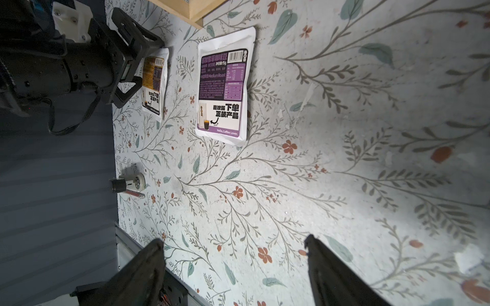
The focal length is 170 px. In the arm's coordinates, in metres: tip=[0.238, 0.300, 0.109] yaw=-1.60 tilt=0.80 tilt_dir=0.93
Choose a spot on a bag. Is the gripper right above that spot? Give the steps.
Bag: at (225, 52)
Spot straight below the gripper: (303, 201)
Error right in the image ≈ -0.093 m
Error up in the image ≈ 0.158 m
Image right, in the arm's axes = (cos(yaw), sin(yaw)) = (cos(-1.60), sin(-1.60)) = (-0.029, -1.000)
Image up, in the arm's axes = (-sin(yaw), cos(yaw)) = (1.000, -0.029)
Move = error right × image right + error up × image up = -0.093 × (-0.029, -1.000) + 0.158 × (1.000, -0.029) = (0.161, 0.088) m
Target = tip + move = (0.238, 0.300) + (0.161, 0.088) = (0.399, 0.388) m
Length of the move = √(0.161² + 0.088²) = 0.183 m
Lined up (within 0.02 m)? 0.183 ≥ 0.02, so no
